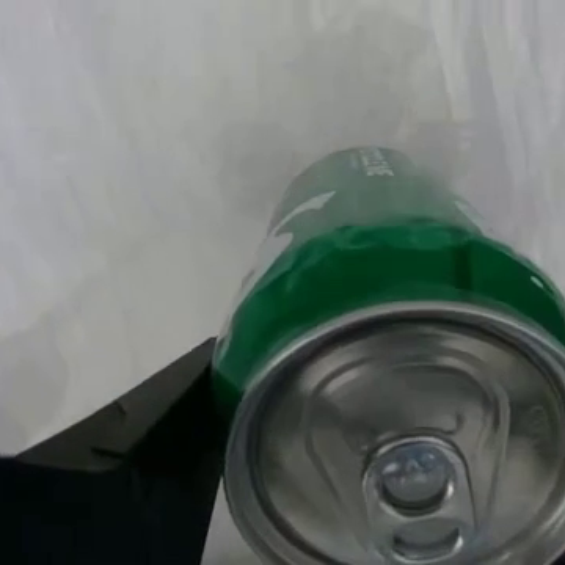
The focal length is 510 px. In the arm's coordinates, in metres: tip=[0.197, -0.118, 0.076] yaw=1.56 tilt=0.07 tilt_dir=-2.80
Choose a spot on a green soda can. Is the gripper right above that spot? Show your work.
Green soda can: at (407, 391)
Going straight down, the gripper lands at: (385, 367)
Offset right in the image ≈ 0.001 m
Offset up in the image ≈ 0.012 m (as if seen from straight overhead; perspective puts the point's pixel below the landing spot)
Image right, in the arm's axes = (cos(yaw), sin(yaw)) = (cos(1.56), sin(1.56)) = (0.011, 1.000)
Image up, in the arm's axes = (-sin(yaw), cos(yaw)) = (-1.000, 0.011)
Move = offset right × image right + offset up × image up = 0.001 × (0.011, 1.000) + 0.012 × (-1.000, 0.011) = (-0.012, 0.001) m
New position = tip + move = (0.197, -0.118) + (-0.012, 0.001) = (0.185, -0.117) m
Distance to move = √((-0.012)² + 0.001²) = 0.012 m
Lined up (within 0.02 m)? 0.012 < 0.02, so yes
